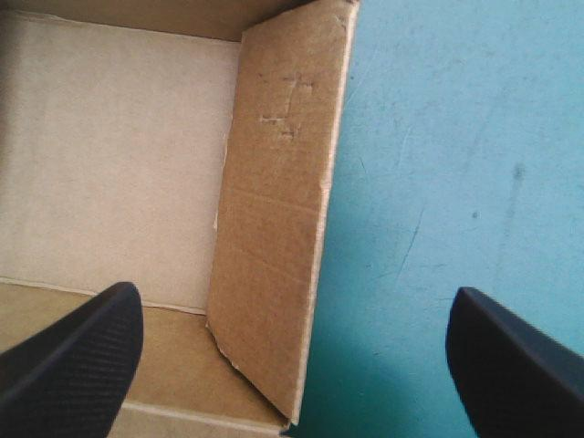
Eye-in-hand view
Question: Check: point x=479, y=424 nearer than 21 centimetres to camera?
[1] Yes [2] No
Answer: 1

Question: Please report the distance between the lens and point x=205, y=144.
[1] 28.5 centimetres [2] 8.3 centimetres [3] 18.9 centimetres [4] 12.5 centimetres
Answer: 1

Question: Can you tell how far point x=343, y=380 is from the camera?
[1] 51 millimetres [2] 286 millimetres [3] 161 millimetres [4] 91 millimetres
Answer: 2

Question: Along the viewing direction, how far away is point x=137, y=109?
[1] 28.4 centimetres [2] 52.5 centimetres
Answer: 1

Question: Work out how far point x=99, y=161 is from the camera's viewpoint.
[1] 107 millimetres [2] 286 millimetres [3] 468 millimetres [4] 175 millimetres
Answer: 2

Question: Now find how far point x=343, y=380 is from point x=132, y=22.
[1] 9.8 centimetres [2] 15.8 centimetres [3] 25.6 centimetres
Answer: 3

